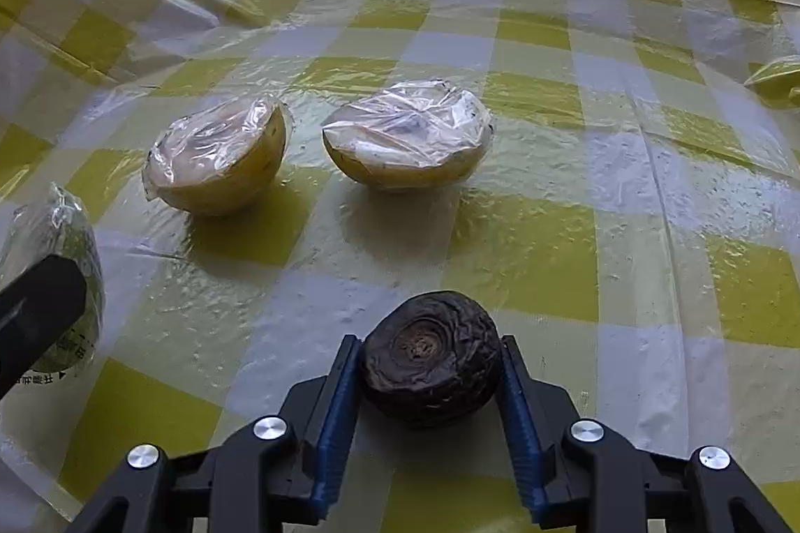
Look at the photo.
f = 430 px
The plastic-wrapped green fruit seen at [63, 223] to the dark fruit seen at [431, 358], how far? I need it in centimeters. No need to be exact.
The distance from the plastic-wrapped green fruit seen at [63, 223] to the dark fruit seen at [431, 358] is 11cm.

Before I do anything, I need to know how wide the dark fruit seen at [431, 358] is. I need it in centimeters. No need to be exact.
To fit around the dark fruit seen at [431, 358], the fingers should spread 3cm.

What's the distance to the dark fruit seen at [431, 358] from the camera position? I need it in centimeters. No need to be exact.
The range from the camera to the dark fruit seen at [431, 358] is 10cm.

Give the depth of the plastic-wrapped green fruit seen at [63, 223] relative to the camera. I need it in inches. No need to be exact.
The distance between the lens and the plastic-wrapped green fruit seen at [63, 223] is 3in.

